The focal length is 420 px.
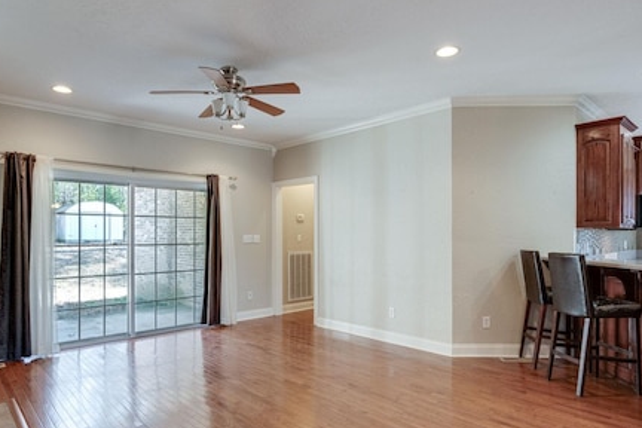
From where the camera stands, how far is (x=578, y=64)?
12.0ft

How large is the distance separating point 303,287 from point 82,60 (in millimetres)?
4956

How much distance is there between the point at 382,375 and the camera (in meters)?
3.88

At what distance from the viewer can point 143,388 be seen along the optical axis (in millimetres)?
3493

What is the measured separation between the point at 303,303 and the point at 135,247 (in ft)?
10.2

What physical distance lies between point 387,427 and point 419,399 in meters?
0.61

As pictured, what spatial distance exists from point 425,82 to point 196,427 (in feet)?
11.7

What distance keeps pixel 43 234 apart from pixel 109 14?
110 inches

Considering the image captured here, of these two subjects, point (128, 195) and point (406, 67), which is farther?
point (128, 195)

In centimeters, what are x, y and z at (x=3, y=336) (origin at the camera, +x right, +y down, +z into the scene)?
(-329, 127, 418)

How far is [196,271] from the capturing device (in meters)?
5.93

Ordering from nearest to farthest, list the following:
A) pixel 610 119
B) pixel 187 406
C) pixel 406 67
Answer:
pixel 187 406 → pixel 406 67 → pixel 610 119

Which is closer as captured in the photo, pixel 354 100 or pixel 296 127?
pixel 354 100

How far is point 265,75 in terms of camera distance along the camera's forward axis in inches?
151

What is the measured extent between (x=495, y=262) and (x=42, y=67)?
4764 millimetres

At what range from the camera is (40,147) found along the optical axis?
4.62 meters

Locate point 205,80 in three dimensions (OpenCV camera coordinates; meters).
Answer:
(-1.10, -1.25, 3.97)

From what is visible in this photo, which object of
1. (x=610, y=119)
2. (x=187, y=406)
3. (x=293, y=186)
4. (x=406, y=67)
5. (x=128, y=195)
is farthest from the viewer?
(x=293, y=186)

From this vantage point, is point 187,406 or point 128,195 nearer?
point 187,406

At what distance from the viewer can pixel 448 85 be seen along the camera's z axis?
4.18 m

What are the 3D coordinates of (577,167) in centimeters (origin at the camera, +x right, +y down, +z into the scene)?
(277, -50, 461)

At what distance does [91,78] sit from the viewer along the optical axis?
3.86 m

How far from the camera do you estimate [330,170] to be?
5963 millimetres
